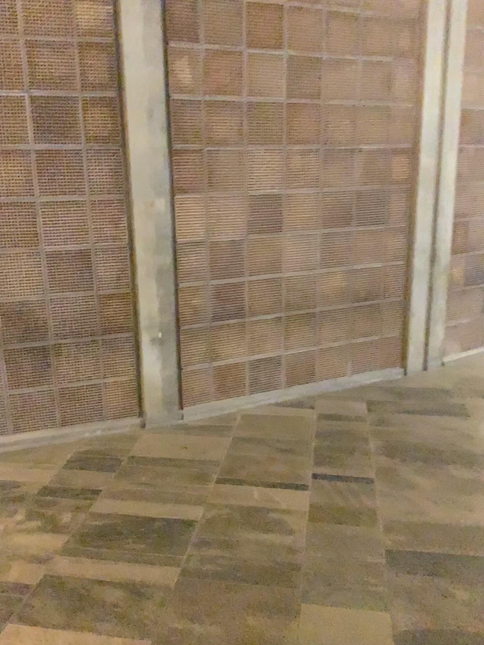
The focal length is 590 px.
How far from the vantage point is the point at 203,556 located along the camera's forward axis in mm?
2306

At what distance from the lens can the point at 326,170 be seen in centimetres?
363

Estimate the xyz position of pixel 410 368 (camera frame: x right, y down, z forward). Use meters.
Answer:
(1.20, 0.33, 4.25)

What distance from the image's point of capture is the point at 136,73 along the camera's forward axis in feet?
9.85

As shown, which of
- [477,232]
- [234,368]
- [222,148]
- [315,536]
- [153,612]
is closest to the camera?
[153,612]

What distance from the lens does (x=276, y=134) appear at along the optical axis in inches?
135

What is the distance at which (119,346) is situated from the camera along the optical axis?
333 cm

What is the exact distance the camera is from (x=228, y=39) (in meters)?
3.17

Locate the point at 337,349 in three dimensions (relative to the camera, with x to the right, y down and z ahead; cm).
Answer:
(64, 18, 399)

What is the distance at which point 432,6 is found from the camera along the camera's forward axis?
12.1ft

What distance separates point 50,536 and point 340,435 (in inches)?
63.2

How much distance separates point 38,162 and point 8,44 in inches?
21.7

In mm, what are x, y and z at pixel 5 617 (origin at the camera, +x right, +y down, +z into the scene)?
(-793, 988, 2005)

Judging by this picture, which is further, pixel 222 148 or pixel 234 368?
pixel 234 368

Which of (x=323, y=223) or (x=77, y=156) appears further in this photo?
(x=323, y=223)

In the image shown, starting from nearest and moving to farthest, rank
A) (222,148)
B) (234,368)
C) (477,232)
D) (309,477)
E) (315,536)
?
1. (315,536)
2. (309,477)
3. (222,148)
4. (234,368)
5. (477,232)

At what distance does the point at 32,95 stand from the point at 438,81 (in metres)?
2.53

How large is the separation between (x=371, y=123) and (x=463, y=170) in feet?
3.01

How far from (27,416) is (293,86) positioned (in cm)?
239

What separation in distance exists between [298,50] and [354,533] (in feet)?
8.49

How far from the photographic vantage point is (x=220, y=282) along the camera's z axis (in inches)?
138

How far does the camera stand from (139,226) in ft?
10.5
